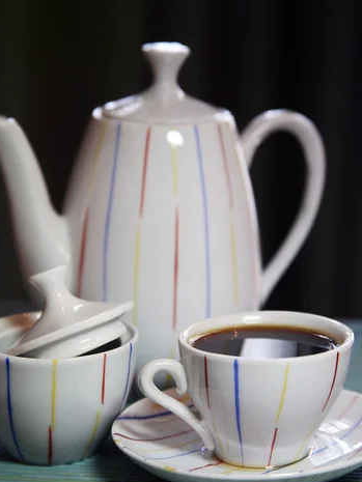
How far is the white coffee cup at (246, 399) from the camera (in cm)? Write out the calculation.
Edges: (138, 381), (345, 381)
True span ≈ 10.5 cm
Span in pixels = 345 − 138 = 207 px
Focal length ≈ 1640 px
Depth = focal length × true span / span in pixels = 1640 × 10.5 / 207 = 83.2 cm
